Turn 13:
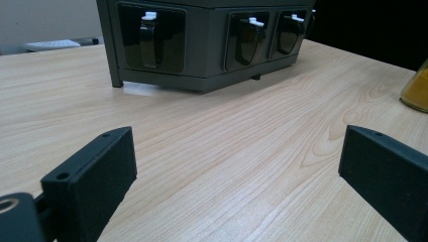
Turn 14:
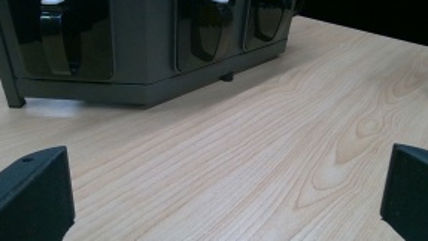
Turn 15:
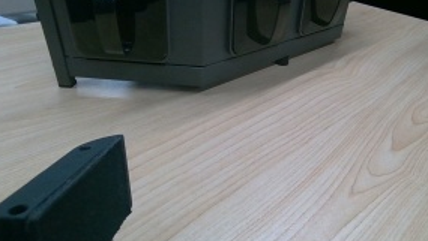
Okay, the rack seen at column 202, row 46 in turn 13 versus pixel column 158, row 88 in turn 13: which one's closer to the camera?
The rack seen at column 202, row 46 in turn 13.

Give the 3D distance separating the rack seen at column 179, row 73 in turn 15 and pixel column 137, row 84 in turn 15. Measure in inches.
Approx. 2.0 inches.

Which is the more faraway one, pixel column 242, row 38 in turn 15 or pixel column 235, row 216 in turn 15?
Pixel column 242, row 38 in turn 15.

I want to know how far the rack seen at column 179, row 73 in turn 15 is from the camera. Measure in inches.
Approx. 11.7 inches.

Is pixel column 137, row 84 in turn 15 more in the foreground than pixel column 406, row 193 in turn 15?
No.

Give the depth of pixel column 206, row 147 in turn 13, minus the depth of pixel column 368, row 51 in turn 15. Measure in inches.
-8.3 inches.

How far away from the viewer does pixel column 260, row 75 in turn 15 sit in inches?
Approx. 13.8 inches.

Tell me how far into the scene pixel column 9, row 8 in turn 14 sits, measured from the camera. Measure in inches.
Approx. 9.5 inches.

